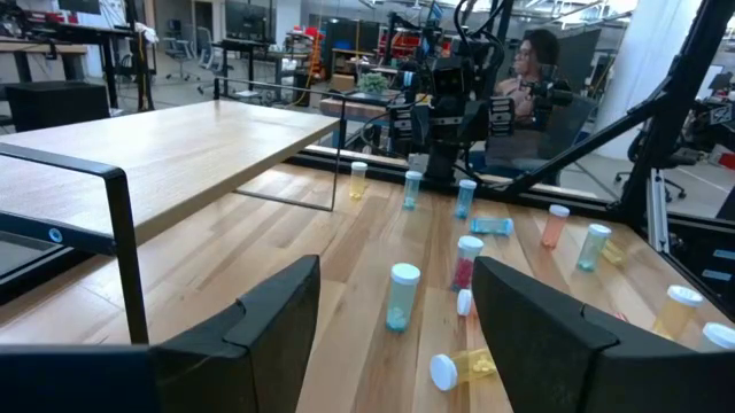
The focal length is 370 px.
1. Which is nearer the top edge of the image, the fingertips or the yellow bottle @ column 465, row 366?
the fingertips
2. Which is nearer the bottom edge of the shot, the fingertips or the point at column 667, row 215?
the fingertips
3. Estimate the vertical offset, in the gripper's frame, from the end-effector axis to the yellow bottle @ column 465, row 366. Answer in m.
down 0.181 m
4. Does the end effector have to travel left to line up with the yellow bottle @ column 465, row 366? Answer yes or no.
no
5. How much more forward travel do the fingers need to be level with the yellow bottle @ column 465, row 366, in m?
0.158 m
